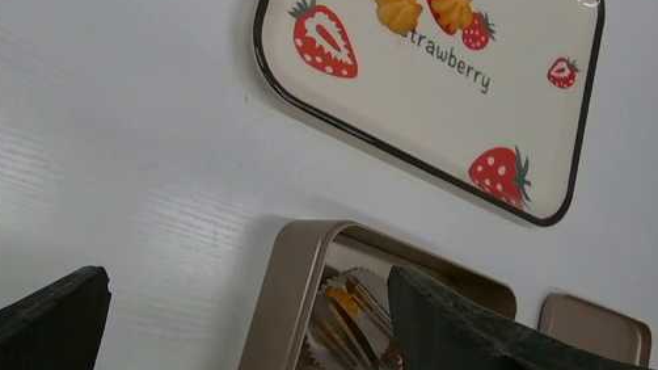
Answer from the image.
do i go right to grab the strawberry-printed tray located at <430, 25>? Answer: yes
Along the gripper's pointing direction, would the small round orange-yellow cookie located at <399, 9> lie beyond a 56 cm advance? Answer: no
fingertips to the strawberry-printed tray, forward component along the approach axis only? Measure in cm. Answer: Roughly 29.9 cm ahead of the tips.
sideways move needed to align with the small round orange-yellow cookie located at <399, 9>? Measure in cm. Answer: 10.9 cm right, approximately.
